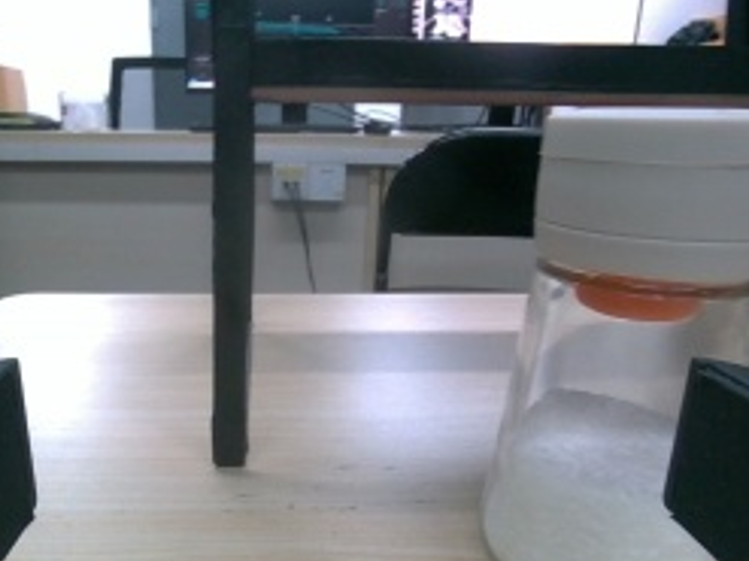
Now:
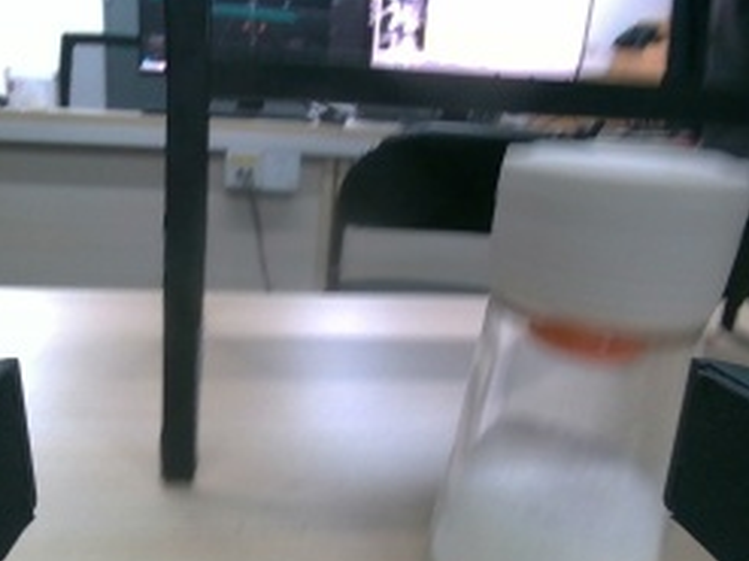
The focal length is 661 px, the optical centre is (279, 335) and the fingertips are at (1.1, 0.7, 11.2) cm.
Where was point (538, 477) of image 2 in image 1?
[591, 440]
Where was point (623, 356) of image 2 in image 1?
[675, 315]
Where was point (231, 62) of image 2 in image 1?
[275, 42]
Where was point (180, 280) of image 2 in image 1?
[228, 275]
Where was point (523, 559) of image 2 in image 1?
[572, 523]
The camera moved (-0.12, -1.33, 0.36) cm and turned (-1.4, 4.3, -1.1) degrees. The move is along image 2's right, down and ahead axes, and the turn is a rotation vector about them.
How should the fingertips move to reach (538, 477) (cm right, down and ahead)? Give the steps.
Same point in image 1: (591, 440)
Lens distortion: small
Corrected for the turn = (591, 440) rotated by (1.4, -4.3, 1.1) degrees = (530, 426)
Parallax in y = 426 - 477 = -51 px
Pixels from centre = 426 - 335 = 91 px
Depth = (focal length * move down - pixels from centre * move ahead) / parallax = (661 * (-1.33) - 91 * 0.36) / (-51) = (-879.13 - 32.76) / (-51) = -911.89 / (-51) = 17.9 cm
Right of the camera = (x - centre x) * depth / focal length = (538 - 279) * 17.9 / 661 = 7.0 cm
Down from the camera = (y - centre y) * depth / focal length = (477 - 335) * 17.9 / 661 = 3.8 cm
From the fingertips = (right, down, depth) - fingertips = (7.0, 3.8, 17.9) - (1.1, 0.7, 11.2) = (5.9, 3.1, 6.7) cm
Between the fingers? no
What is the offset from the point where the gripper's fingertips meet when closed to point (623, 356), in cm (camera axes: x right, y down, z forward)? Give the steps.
Same point in image 1: (675, 315)
Lens distortion: small
Corrected for the turn = (675, 315) rotated by (1.4, -4.3, 1.1) degrees = (611, 307)
Parallax in y = 307 - 356 = -49 px
Pixels from centre = 307 - 335 = -28 px
Depth = (focal length * move down - pixels from centre * move ahead) / parallax = (661 * (-1.33) - (-28) * 0.36) / (-49) = (-879.13 - (-10.08)) / (-49) = -869.05 / (-49) = 17.7 cm
Right of the camera = (x - centre x) * depth / focal length = (623 - 279) * 17.7 / 661 = 9.2 cm
Down from the camera = (y - centre y) * depth / focal length = (356 - 335) * 17.7 / 661 = 0.6 cm
From the fingertips = (right, down, depth) - fingertips = (9.2, 0.6, 17.7) - (1.1, 0.7, 11.2) = (8.1, -0.1, 6.5) cm
Between the fingers? no
